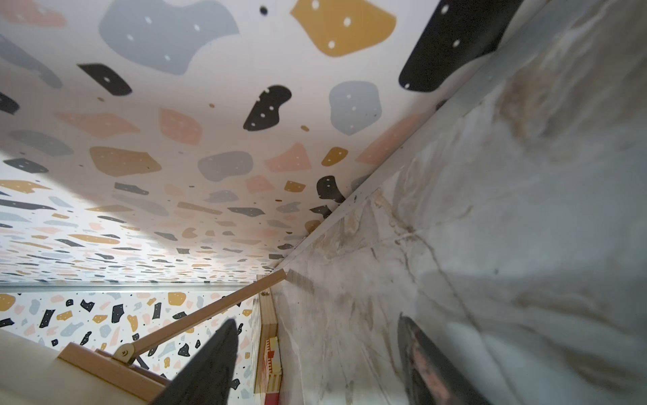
(1) If you stretched a string from the surface at (339, 48) straight to the surface at (167, 318), how long would it be?
A) 163.9 centimetres
B) 383.6 centimetres
C) 250.7 centimetres
D) 107.1 centimetres
Solution: D
(2) distance from camera to the surface at (167, 318)?
A) 43.8 centimetres
B) 22.3 centimetres
C) 86.1 centimetres
D) 169.1 centimetres
Solution: C
(3) How far back is the surface at (339, 48) relative to the surface at (531, 342), as seen by the camera?
A) 12.3 centimetres
B) 3.9 centimetres
C) 21.7 centimetres
D) 7.0 centimetres
Solution: B
